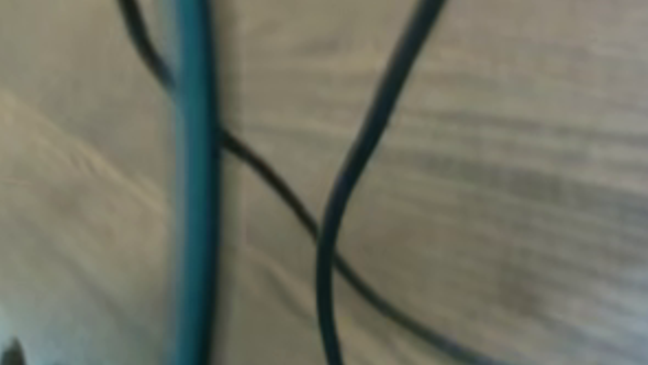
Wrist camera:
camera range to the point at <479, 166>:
0.33 m.
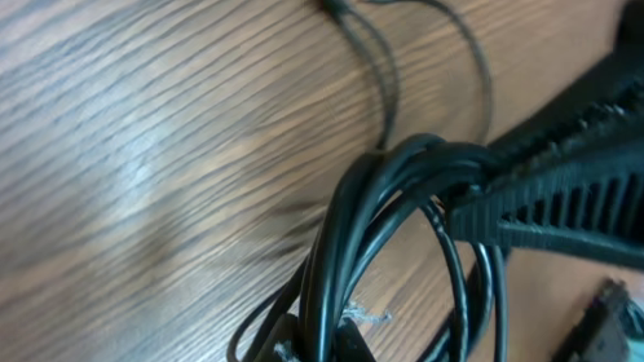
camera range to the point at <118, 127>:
0.24 m.
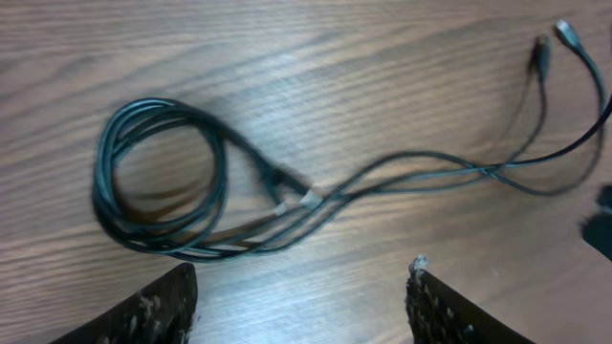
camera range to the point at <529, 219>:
0.33 m.
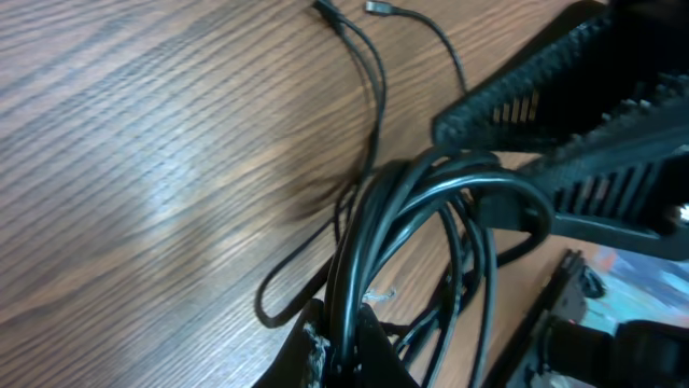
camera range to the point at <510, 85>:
0.14 m.
